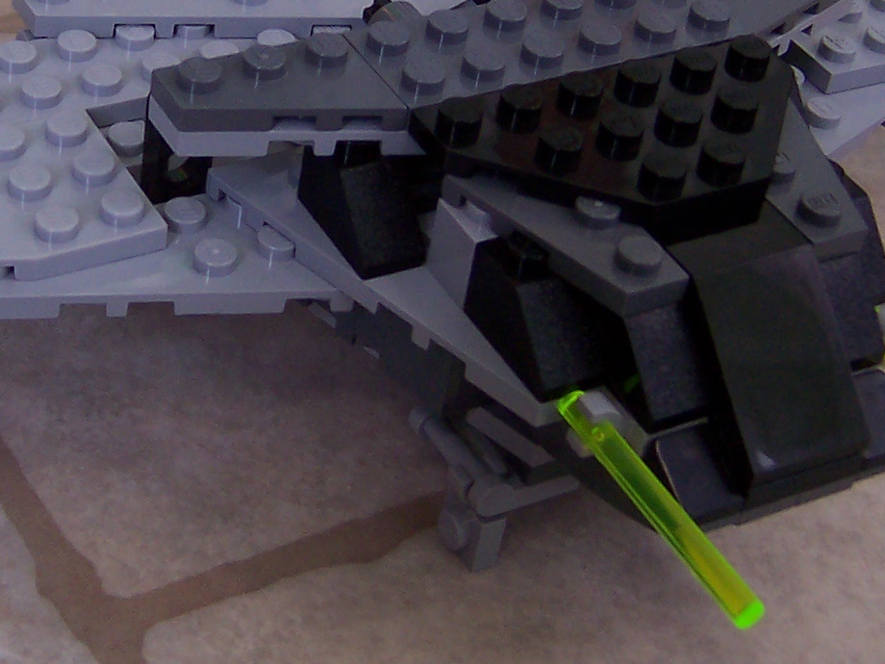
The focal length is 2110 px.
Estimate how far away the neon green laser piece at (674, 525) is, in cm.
20.8
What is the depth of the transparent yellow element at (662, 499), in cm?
20.8
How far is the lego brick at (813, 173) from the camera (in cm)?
23.7
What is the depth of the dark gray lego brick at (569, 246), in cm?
22.3
